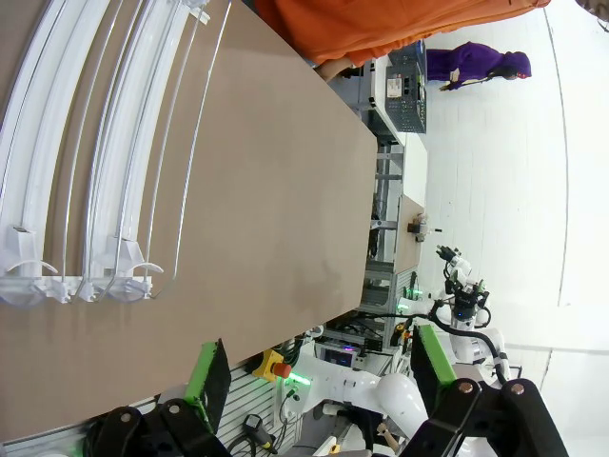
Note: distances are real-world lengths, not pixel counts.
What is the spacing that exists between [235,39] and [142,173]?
10.56 inches

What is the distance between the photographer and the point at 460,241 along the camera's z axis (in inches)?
168.29

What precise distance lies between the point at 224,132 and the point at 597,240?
4.819 meters

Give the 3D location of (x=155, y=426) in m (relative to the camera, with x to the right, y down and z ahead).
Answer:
(-0.050, 0.058, 0.093)

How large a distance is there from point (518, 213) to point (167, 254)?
456.9 centimetres

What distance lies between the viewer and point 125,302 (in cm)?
35.7

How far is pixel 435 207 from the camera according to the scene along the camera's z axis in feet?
14.583

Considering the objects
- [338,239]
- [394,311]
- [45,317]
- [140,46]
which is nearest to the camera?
[45,317]

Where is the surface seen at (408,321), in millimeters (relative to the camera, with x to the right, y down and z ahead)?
(857, 665, 2901)

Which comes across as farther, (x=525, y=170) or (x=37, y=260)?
(x=525, y=170)

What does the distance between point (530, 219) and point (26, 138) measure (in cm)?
478.7

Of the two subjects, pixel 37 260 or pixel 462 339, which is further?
pixel 462 339

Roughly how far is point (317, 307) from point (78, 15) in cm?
77.7

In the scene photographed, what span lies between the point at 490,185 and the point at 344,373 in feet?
13.332

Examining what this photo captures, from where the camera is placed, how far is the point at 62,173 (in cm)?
26.7

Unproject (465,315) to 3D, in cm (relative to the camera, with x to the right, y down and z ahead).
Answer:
(48.0, 21.7, 98.2)

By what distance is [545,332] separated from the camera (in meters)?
3.659

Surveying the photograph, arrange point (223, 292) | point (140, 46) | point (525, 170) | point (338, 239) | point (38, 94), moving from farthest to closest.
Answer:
point (525, 170)
point (338, 239)
point (223, 292)
point (140, 46)
point (38, 94)

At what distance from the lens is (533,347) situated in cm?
371.0

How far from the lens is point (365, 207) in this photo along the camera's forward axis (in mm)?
1114

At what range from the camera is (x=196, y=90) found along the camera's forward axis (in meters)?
0.412

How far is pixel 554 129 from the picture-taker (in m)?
3.682
